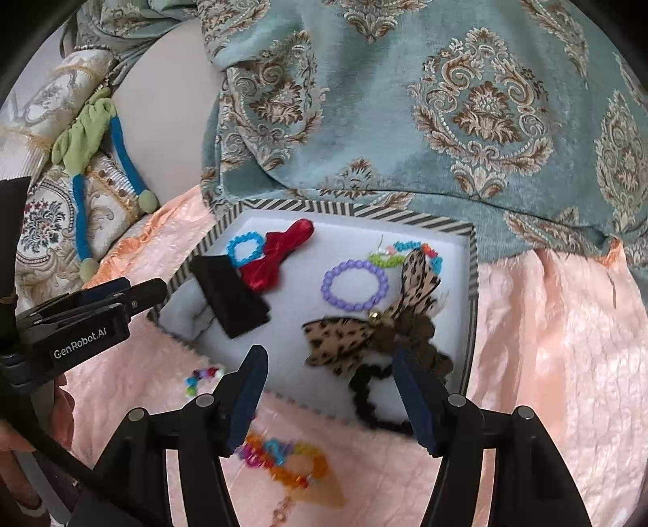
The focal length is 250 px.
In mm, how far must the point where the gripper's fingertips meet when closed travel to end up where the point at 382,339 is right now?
70

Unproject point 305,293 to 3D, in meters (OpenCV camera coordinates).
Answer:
(-0.022, 0.005, 0.262)

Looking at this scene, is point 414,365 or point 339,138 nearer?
point 414,365

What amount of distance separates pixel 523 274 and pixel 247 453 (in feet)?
1.004

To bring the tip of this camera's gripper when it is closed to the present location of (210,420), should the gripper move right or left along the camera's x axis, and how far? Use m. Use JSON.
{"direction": "left", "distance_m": 0.038}

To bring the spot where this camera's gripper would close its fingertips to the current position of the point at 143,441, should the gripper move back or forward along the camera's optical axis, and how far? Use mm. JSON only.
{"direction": "back", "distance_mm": 81}

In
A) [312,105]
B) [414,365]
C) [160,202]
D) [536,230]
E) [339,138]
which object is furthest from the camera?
[160,202]

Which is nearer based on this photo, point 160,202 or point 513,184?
point 513,184

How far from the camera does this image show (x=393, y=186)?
0.305 meters

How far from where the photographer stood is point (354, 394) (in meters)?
0.187

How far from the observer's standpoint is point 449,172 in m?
0.270

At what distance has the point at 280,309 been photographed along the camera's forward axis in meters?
0.254

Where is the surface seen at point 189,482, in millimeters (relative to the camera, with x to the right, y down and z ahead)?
(-33, 48, 40)

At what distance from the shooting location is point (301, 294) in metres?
0.262

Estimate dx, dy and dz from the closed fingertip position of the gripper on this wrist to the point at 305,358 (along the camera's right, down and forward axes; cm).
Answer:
(-2.0, 2.6, 8.7)

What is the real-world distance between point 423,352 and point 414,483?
0.335 feet

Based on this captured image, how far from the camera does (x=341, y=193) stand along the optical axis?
0.330 metres

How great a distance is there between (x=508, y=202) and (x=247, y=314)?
35.3 cm

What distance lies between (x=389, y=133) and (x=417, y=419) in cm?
32.7

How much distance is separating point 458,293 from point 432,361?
0.304 ft

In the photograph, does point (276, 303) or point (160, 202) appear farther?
point (160, 202)

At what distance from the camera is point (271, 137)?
1.106ft

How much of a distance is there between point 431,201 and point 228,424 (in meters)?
0.322

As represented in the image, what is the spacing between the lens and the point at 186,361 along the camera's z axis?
23.1 centimetres

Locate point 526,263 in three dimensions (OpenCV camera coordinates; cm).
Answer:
(21.5, -2.6, 20.3)

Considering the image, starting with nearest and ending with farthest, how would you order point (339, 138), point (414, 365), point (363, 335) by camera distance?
point (414, 365) < point (363, 335) < point (339, 138)

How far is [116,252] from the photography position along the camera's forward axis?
0.390 meters
